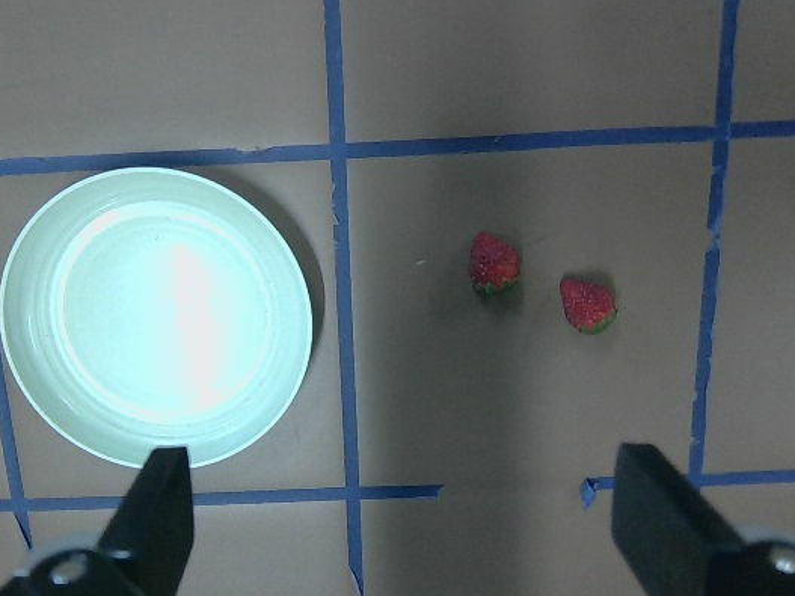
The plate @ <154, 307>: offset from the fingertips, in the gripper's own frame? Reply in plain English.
Measured from the fingertips in the tool frame, the plate @ <154, 307> lies 14.5 centimeters to the left, 3.1 centimeters down and 29.7 centimeters forward.
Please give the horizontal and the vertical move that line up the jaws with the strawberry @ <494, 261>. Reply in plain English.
Needs 7.0 centimeters to the right and 0.2 centimeters up to point at the strawberry @ <494, 261>.
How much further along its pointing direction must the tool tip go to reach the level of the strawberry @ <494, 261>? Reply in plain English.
28.0 centimeters more.
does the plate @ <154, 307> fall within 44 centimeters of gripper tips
yes
